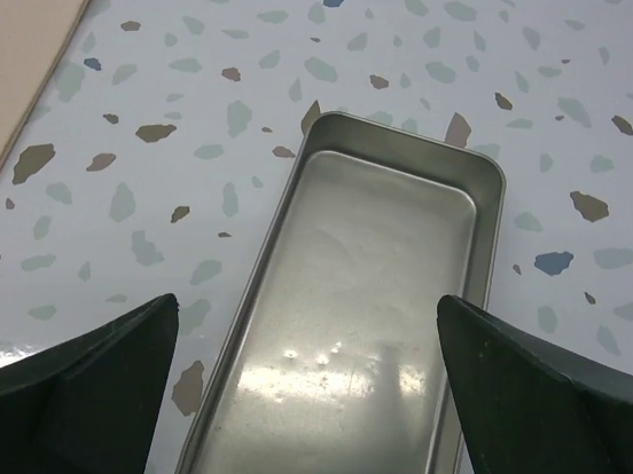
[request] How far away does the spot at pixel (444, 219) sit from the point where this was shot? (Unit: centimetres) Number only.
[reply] 21.4
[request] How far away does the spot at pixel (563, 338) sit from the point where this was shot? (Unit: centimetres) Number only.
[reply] 19.4
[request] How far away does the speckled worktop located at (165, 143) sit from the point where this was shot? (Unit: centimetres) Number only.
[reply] 22.0
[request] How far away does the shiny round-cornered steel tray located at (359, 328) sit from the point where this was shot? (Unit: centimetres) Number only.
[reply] 18.9
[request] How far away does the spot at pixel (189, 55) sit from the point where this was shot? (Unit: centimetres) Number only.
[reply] 24.3
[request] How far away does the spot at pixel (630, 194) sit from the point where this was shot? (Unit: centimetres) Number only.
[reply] 22.7
